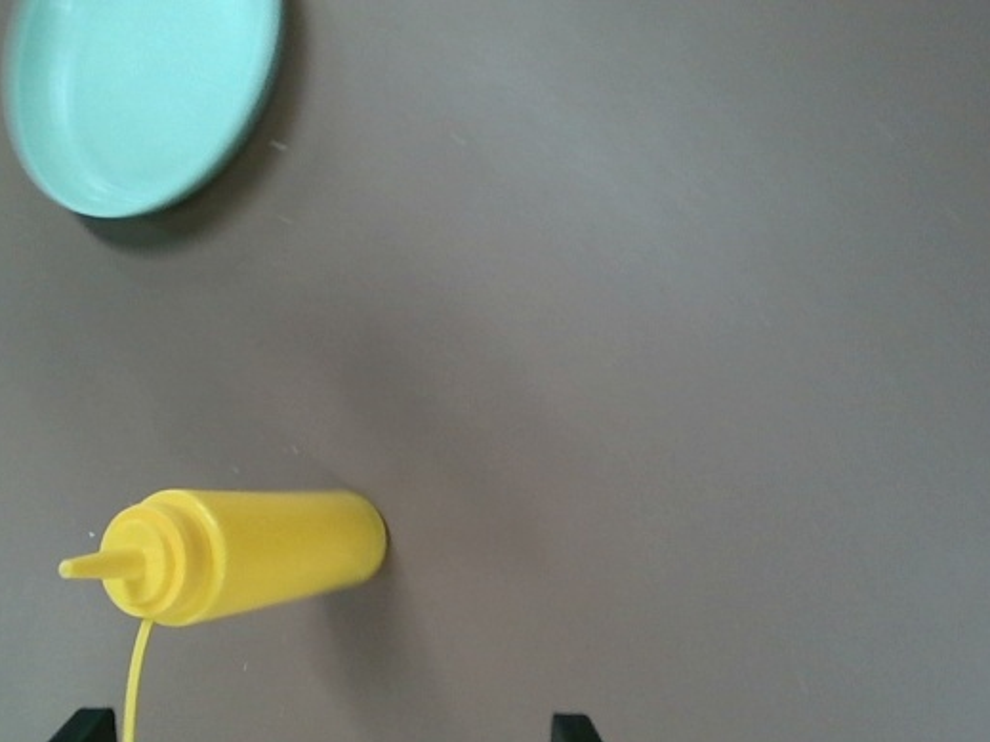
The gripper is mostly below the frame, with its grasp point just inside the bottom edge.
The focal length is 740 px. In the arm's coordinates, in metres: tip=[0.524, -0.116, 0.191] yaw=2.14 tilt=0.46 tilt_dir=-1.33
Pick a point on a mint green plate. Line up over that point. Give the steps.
Mint green plate: at (132, 96)
Where the gripper would land: (539, 599)
Offset right in the image ≈ -0.242 m
Offset up in the image ≈ 0.291 m
Image right, in the arm's axes = (cos(yaw), sin(yaw)) = (cos(2.14), sin(2.14)) = (-0.539, 0.842)
Image up, in the arm's axes = (-sin(yaw), cos(yaw)) = (-0.842, -0.539)
Move = offset right × image right + offset up × image up = -0.242 × (-0.539, 0.842) + 0.291 × (-0.842, -0.539) = (-0.115, -0.361) m
Goal = tip + move = (0.524, -0.116) + (-0.115, -0.361) = (0.409, -0.477) m
Distance to move = √((-0.115)² + (-0.361)²) = 0.379 m
Already lined up (within 0.02 m)? 0.379 ≥ 0.02, so no
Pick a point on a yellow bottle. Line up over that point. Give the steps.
Yellow bottle: at (187, 557)
Where the gripper would land: (539, 599)
Offset right in the image ≈ -0.081 m
Offset up in the image ≈ 0.031 m
Image right, in the arm's axes = (cos(yaw), sin(yaw)) = (cos(2.14), sin(2.14)) = (-0.539, 0.842)
Image up, in the arm's axes = (-sin(yaw), cos(yaw)) = (-0.842, -0.539)
Move = offset right × image right + offset up × image up = -0.081 × (-0.539, 0.842) + 0.031 × (-0.842, -0.539) = (0.018, -0.085) m
Goal = tip + move = (0.524, -0.116) + (0.018, -0.085) = (0.542, -0.201) m
Distance to move = √(0.018² + (-0.085)²) = 0.087 m
Already lined up (within 0.02 m)? 0.087 ≥ 0.02, so no
